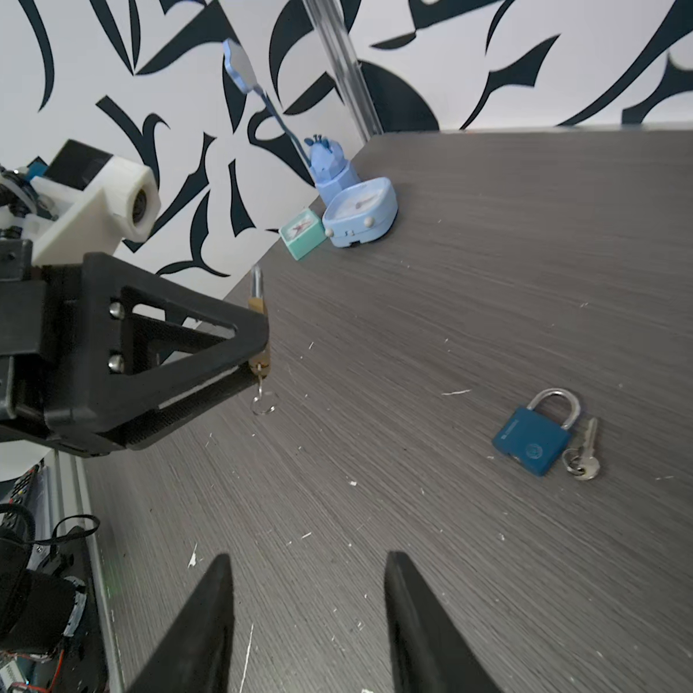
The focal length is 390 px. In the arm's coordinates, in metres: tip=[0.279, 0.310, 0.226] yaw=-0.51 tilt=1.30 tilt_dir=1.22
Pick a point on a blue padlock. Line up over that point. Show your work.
Blue padlock: pixel (530, 439)
Where the gripper would land: (490, 684)
Offset right in the picture ≈ 0.071 m
Offset up in the picture ≈ 0.121 m
Picture right, in the arm's axes = (cos(yaw), sin(yaw)) = (cos(-0.51), sin(-0.51)) = (0.873, -0.488)
Picture up, in the arm's axes = (-sin(yaw), cos(yaw)) = (0.488, 0.873)
Move = offset right * picture right + offset up * picture up = 0.071 * (0.873, -0.488) + 0.121 * (0.488, 0.873) = (0.121, 0.071) m
New position = tip + move = (0.279, 0.310) + (0.121, 0.071) = (0.400, 0.381) m
Length of the move = sqrt(0.121^2 + 0.071^2) = 0.140 m
Lined up before the move (within 0.02 m)? 0.140 >= 0.02, so no
